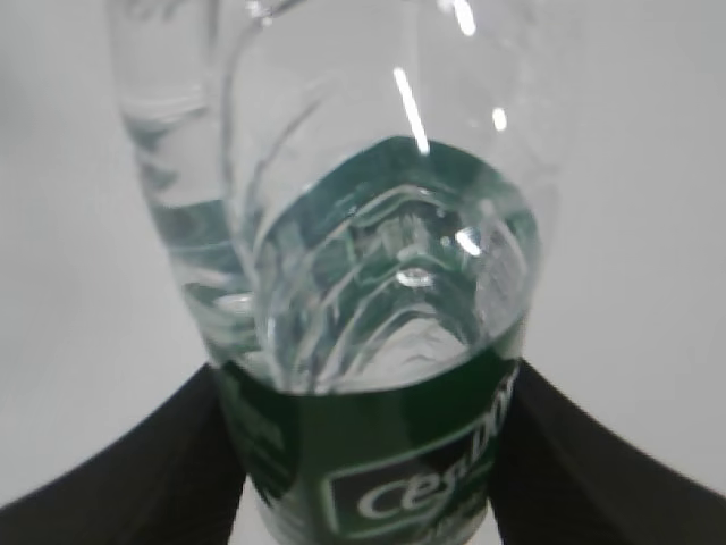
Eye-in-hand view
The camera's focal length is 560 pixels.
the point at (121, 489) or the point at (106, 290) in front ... The point at (121, 489).
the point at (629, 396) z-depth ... 33.2 cm.
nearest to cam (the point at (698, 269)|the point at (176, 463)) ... The point at (176, 463).
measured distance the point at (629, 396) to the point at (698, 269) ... 8.4 cm.
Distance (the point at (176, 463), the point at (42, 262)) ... 23.3 cm.
